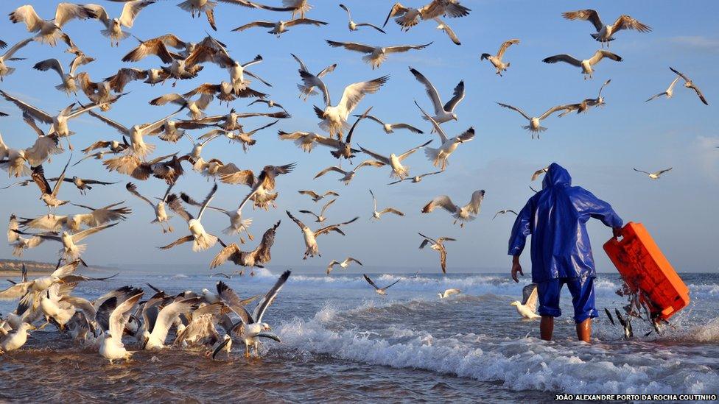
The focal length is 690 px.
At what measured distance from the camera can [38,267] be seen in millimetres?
53344

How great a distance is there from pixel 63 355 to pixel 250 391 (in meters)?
3.57

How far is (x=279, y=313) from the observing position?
13.8 metres

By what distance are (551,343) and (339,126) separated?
5245mm

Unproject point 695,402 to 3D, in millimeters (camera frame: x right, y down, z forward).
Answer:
(2647, 1581, 5441)

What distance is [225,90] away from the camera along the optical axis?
36.7ft

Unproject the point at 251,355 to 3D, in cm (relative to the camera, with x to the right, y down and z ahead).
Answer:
(-136, 193, 870)

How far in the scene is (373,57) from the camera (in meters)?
12.2

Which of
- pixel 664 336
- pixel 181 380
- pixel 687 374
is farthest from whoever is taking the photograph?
pixel 664 336

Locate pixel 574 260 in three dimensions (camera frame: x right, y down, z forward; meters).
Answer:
(2.34, 0.64, 7.50)

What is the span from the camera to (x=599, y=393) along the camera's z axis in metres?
5.95

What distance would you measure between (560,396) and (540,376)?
0.44m

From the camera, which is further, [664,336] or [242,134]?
[242,134]

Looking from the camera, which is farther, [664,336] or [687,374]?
[664,336]

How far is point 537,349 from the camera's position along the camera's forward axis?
7.38m

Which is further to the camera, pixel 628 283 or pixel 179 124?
pixel 179 124

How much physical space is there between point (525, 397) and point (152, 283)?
29.6 m

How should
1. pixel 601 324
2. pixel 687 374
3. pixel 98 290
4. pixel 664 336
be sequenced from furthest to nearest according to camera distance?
pixel 98 290 > pixel 601 324 > pixel 664 336 > pixel 687 374

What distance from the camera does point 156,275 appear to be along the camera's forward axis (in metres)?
58.9

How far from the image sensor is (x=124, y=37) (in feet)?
39.3

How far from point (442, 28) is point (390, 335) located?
5.54 metres

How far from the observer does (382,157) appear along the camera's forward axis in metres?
12.0

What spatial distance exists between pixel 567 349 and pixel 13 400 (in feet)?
18.1
